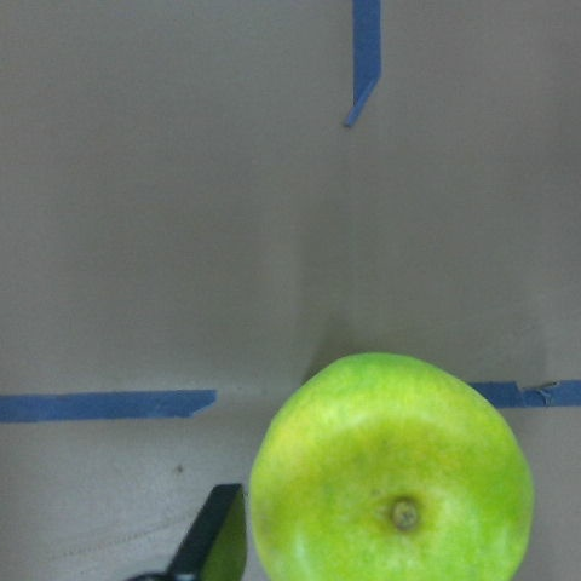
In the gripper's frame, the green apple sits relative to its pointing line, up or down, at 0.3 inches up.
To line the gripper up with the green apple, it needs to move 0.2 inches to the left.
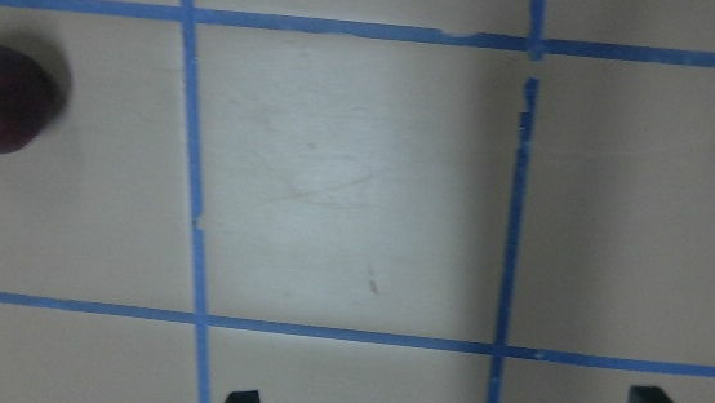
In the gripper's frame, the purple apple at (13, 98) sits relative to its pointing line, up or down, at 3.5 inches up.
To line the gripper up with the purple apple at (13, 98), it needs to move 10.4 inches to the left.
